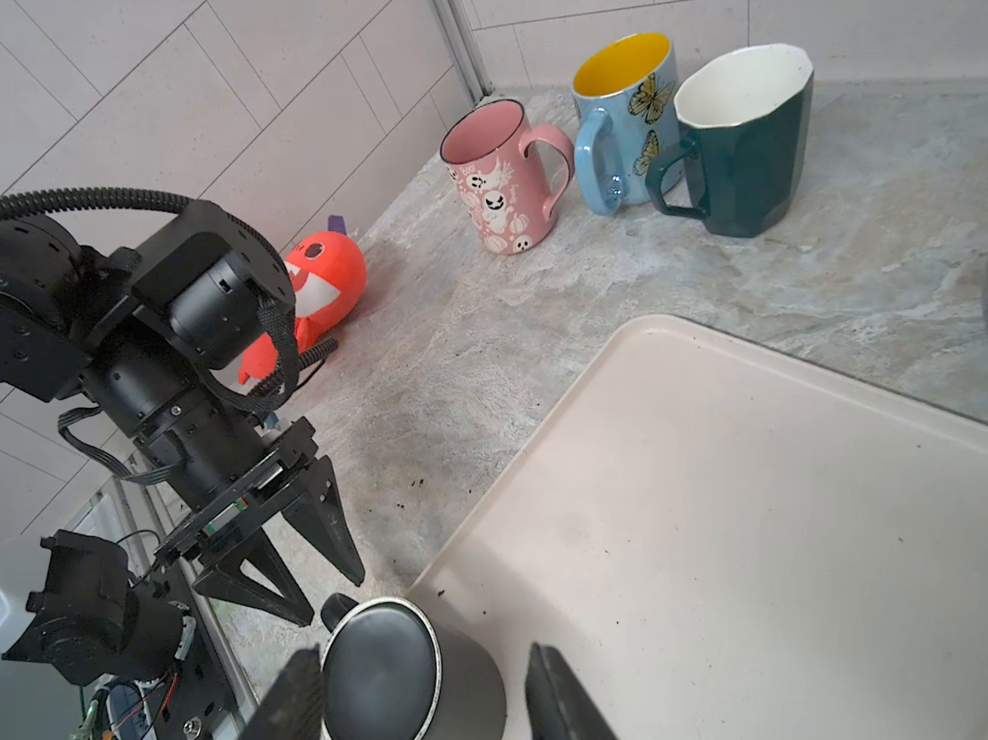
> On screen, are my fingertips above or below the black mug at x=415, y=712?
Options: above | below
above
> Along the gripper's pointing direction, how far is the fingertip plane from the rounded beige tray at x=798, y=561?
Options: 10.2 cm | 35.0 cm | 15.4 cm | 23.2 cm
15.4 cm
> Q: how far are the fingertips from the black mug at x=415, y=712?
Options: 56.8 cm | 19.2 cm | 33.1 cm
19.2 cm
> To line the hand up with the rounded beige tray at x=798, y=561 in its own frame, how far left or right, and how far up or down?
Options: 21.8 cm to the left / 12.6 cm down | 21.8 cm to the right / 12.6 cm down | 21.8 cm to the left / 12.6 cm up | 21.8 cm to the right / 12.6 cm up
21.8 cm to the right / 12.6 cm down
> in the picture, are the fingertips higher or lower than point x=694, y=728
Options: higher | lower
higher
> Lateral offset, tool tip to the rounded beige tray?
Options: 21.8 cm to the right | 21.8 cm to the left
21.8 cm to the right
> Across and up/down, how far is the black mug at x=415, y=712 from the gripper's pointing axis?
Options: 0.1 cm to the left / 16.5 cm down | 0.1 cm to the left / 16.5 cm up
0.1 cm to the left / 16.5 cm down
